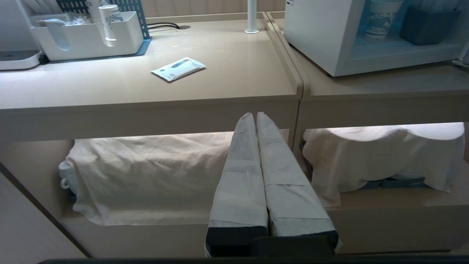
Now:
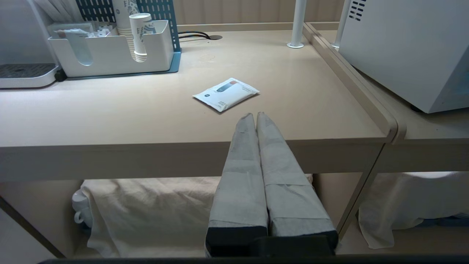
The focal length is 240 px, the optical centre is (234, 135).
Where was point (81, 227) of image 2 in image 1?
[67, 192]
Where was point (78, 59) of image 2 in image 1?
[58, 45]
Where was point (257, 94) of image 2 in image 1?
[204, 68]
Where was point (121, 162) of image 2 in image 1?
[88, 122]
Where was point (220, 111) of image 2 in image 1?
[169, 81]
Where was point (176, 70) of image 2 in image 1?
[143, 53]
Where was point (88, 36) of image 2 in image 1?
[64, 24]
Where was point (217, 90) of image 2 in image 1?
[172, 66]
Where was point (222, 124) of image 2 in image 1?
[169, 90]
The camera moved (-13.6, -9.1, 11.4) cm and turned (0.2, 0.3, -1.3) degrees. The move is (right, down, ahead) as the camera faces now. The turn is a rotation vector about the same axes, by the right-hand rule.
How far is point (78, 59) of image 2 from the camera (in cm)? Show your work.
Match in image 1: (58, 45)
Lens distortion: small
With the camera's turn undone = (58, 45) rotated by (-0.2, -0.3, 1.3) degrees = (58, 42)
Disparity in x = 58 - 78 = -20 px
Pixels from centre = 58 - 234 = -176 px
Depth = (focal length * move right - pixels from centre * move ahead) / disparity = (240 * (-13.6) - (-176) * 11.4) / (-20) = (-3264 - (-2006.4)) / (-20) = -1257.6 / (-20) = 62.9 cm
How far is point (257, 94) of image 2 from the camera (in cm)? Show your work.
Match in image 1: (204, 68)
Lens distortion: small
With the camera's turn undone = (204, 68) rotated by (-0.2, -0.3, 1.3) degrees = (204, 68)
Disparity in x = 204 - 257 = -53 px
Pixels from centre = 204 - 234 = -30 px
Depth = (focal length * move right - pixels from centre * move ahead) / disparity = (240 * (-13.6) - (-30) * 11.4) / (-53) = (-3264 - (-342)) / (-53) = -2922 / (-53) = 55.1 cm
